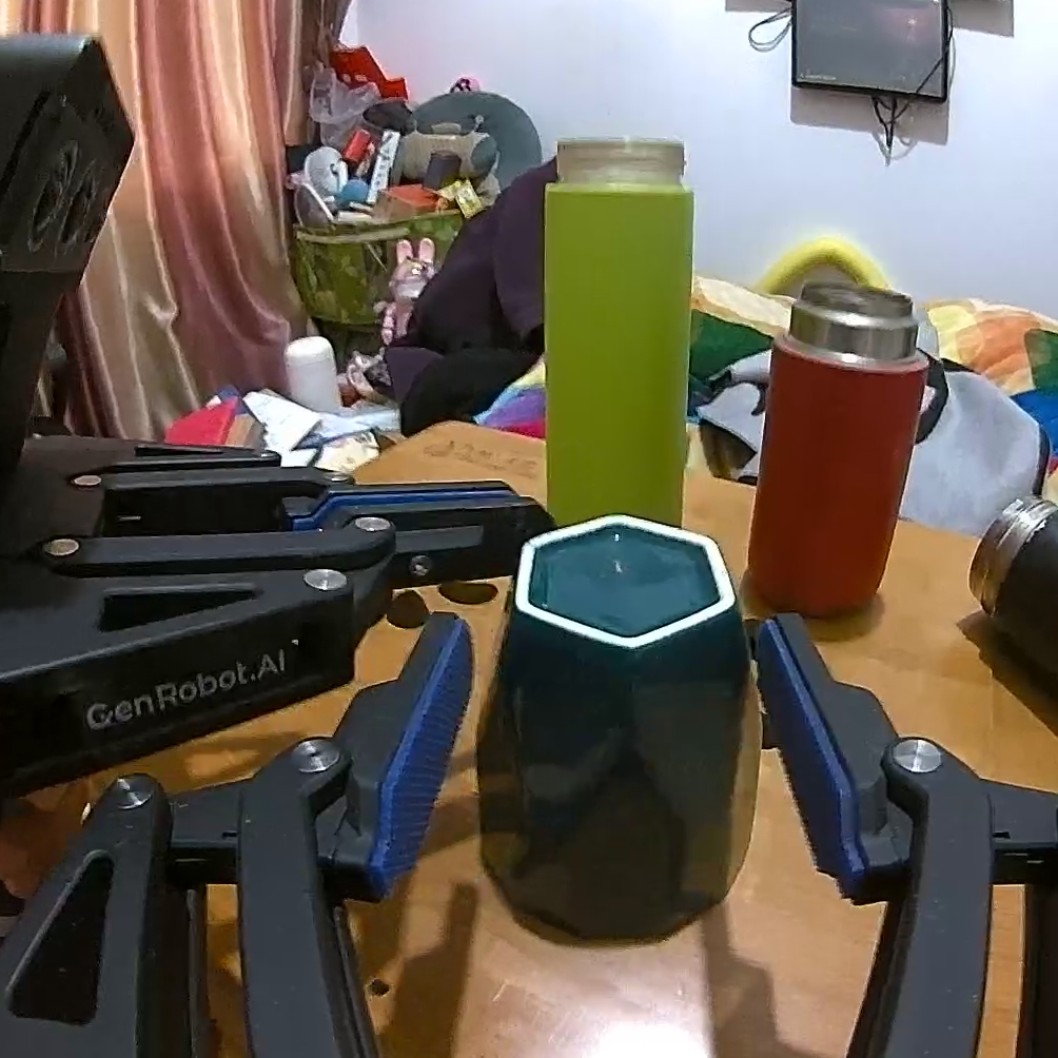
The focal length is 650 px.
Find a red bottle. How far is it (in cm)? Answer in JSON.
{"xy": [847, 372], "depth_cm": 21.3}
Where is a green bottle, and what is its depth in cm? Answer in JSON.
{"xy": [620, 210], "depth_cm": 23.2}
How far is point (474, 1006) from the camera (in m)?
0.113
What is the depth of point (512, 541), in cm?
14.9
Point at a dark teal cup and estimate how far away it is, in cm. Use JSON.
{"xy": [620, 719], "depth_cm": 11.0}
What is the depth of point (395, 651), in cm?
23.5
